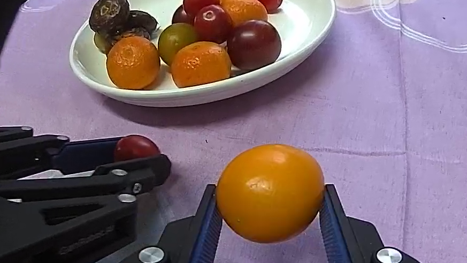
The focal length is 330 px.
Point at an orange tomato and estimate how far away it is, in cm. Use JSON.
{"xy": [268, 193], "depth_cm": 10.1}
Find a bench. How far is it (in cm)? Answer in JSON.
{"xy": [457, 121], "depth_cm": 21.2}
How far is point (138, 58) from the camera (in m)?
0.23
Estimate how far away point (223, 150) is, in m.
0.21
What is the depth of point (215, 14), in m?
0.24
